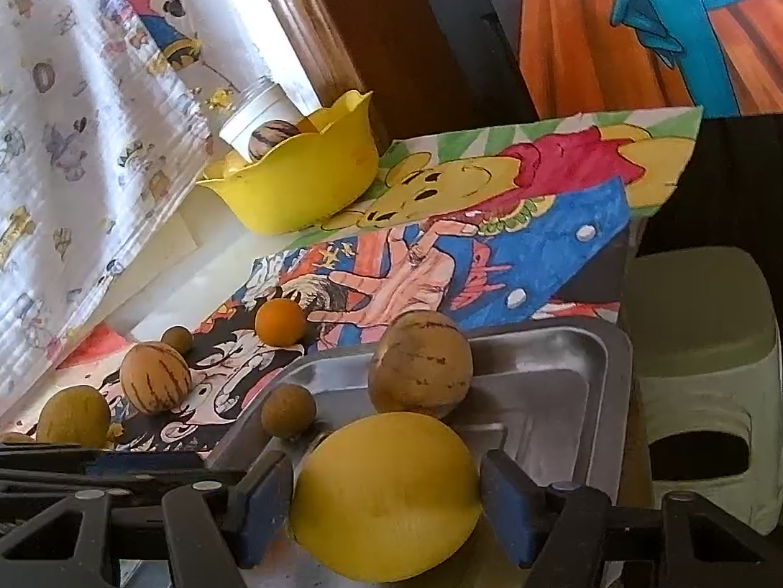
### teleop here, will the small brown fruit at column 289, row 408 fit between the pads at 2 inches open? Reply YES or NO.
YES

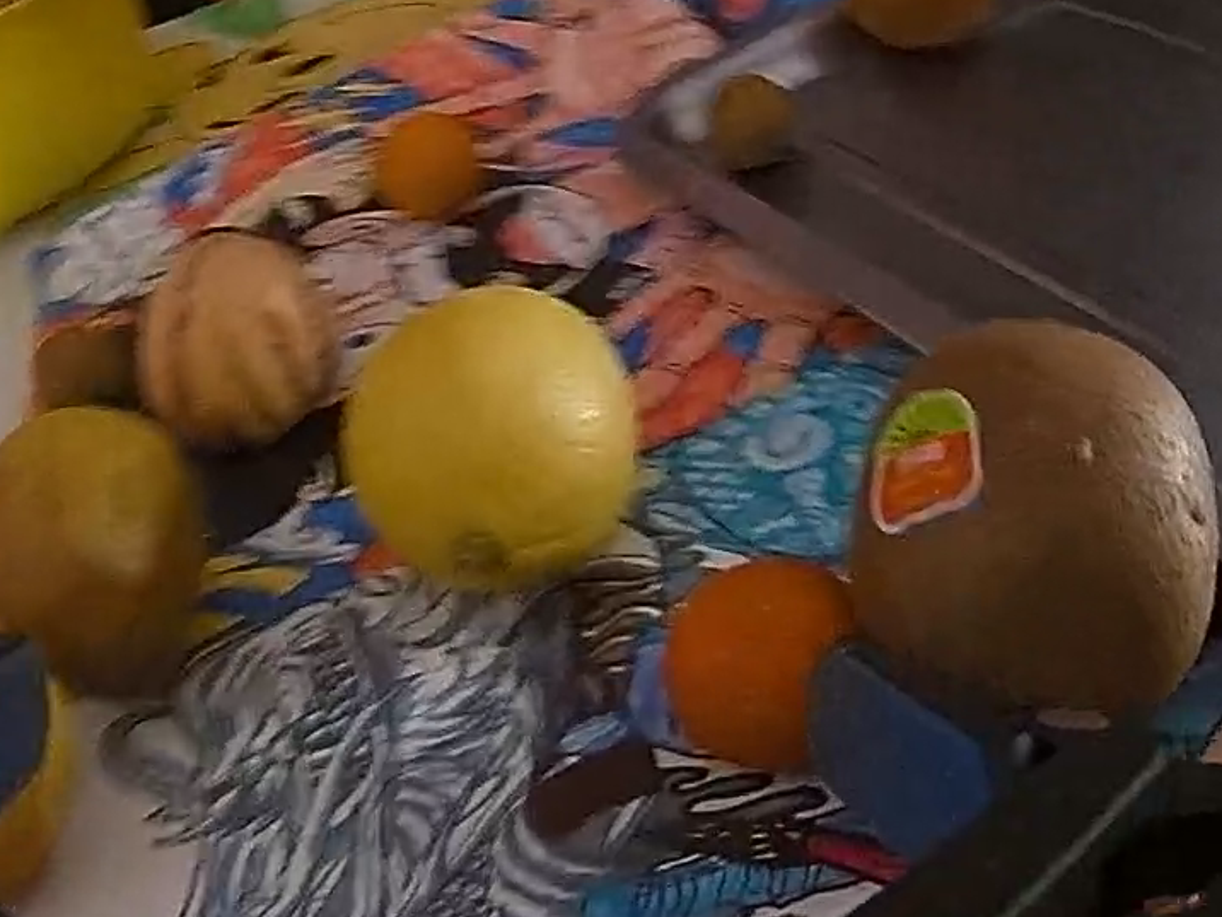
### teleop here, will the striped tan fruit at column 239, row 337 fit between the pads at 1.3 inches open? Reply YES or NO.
NO

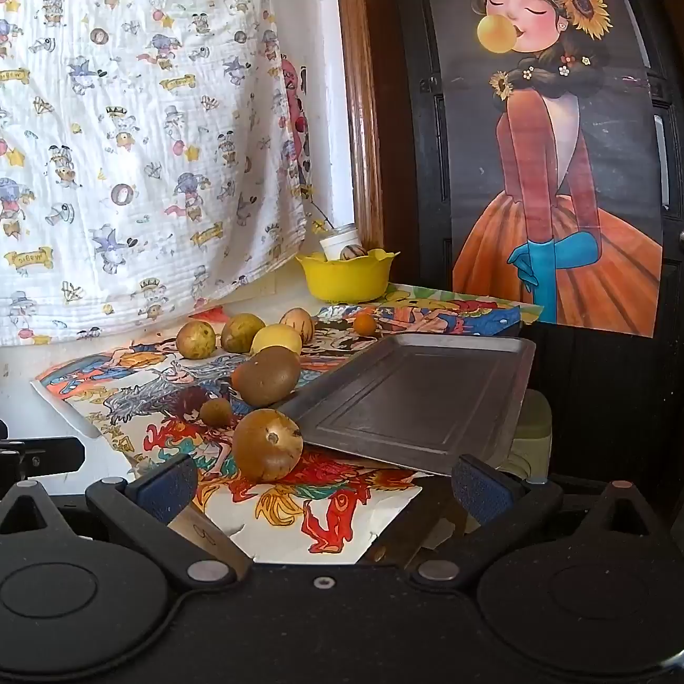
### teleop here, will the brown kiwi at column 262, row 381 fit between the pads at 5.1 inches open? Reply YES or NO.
YES

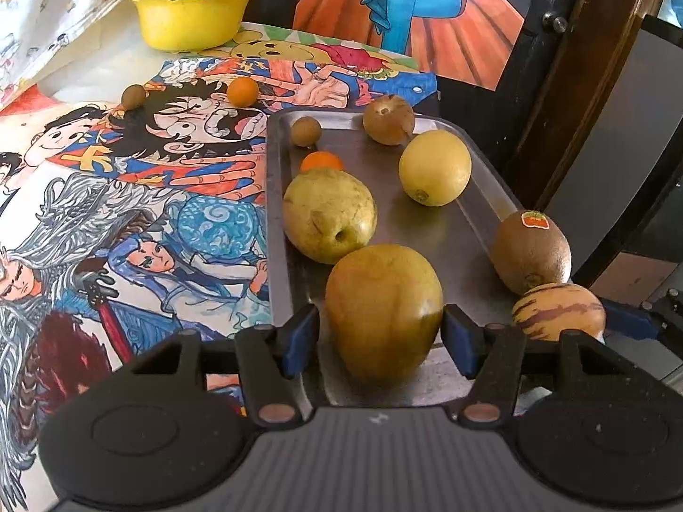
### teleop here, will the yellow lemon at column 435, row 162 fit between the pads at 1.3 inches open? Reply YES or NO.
NO

